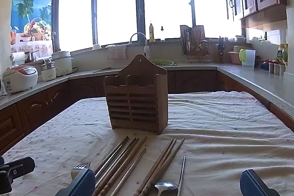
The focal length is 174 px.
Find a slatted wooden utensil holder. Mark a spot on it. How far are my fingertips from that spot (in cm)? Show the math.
Where the fingertips would meet: pixel (168, 167), depth ≈ 12.9 cm
Slatted wooden utensil holder: pixel (137, 100), depth ≈ 38.9 cm
Ahead = object depth - fingertip depth = 38.9 - 12.9 = 26.0 cm
Right of the fingertips ≈ -6.9 cm
Down from the fingertips ≈ -8.1 cm
Total distance = √(ahead² + right² + down²) = √(26.0² + (-6.9)² + (-8.1)²) = 28.1 cm
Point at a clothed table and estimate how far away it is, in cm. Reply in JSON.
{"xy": [242, 140], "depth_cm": 34.5}
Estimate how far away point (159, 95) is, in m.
0.38
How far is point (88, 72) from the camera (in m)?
1.65
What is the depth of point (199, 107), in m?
0.56
